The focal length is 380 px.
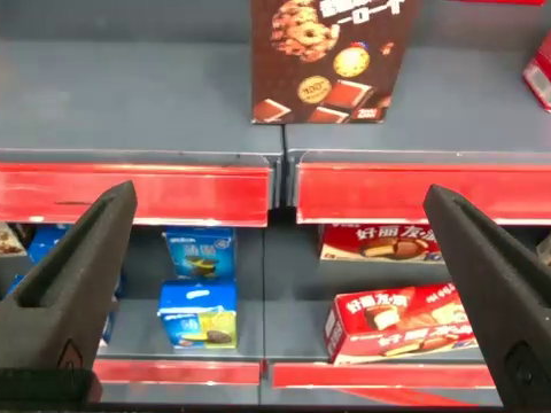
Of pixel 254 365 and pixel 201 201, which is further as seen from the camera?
pixel 254 365

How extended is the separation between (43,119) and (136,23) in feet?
0.50

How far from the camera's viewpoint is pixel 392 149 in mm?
244

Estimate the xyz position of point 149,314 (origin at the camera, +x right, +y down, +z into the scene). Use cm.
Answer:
(-18.8, 16.1, 55.8)

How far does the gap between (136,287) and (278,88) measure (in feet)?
1.50

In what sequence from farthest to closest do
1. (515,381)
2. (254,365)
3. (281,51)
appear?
(254,365) → (281,51) → (515,381)

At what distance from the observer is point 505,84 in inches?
11.77

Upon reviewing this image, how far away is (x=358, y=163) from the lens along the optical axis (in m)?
0.24

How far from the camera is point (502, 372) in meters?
0.09

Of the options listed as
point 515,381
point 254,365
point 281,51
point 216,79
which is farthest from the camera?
point 254,365

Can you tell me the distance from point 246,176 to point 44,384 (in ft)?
0.60

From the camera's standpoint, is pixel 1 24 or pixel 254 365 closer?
pixel 1 24

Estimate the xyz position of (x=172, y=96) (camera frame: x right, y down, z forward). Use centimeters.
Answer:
(-7.7, -8.1, 27.7)

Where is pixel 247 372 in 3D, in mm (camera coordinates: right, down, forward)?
(-42, 240, 550)

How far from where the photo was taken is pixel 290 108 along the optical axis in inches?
9.68

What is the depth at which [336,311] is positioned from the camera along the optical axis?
0.52 metres

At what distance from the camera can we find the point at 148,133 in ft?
0.82

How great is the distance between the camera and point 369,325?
1.623 feet

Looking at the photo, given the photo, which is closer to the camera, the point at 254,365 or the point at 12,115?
the point at 12,115

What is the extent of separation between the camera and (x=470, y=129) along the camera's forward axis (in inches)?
10.38

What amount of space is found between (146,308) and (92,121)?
1.242ft

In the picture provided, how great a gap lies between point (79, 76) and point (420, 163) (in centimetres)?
26.2
